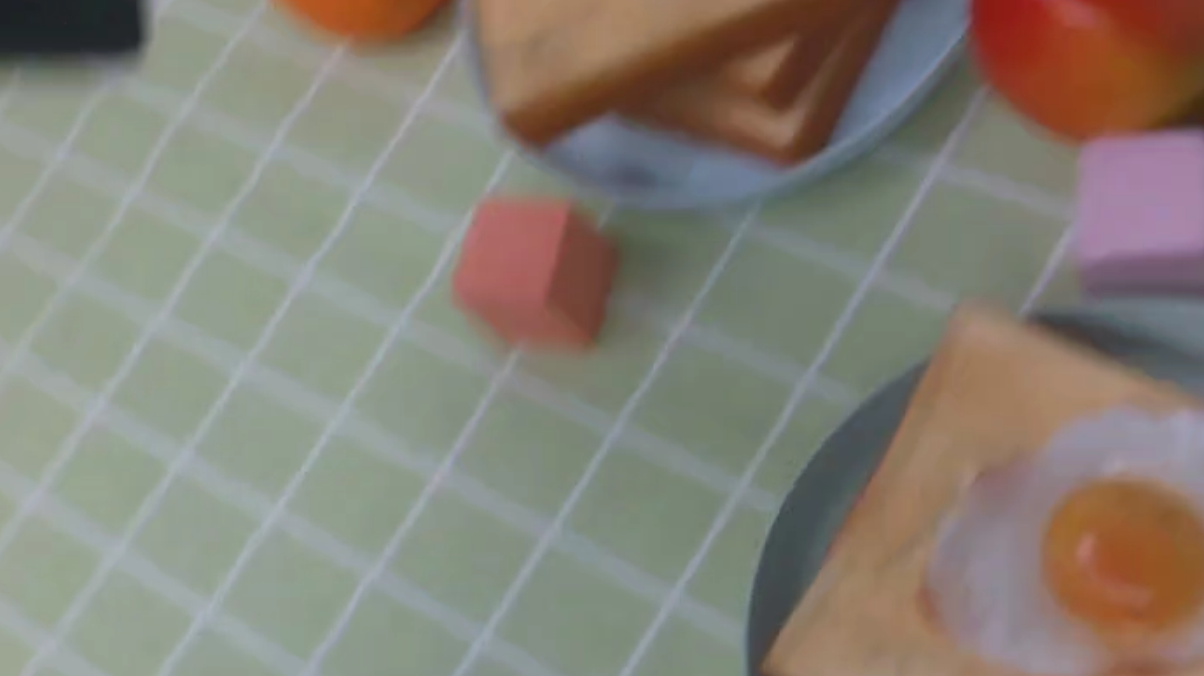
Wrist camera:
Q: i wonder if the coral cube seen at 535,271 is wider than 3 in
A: no
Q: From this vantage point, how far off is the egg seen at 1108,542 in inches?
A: 15.0 in
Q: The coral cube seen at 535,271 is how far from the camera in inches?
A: 19.0 in
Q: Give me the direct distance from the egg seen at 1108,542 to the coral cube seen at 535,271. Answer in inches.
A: 7.7 in
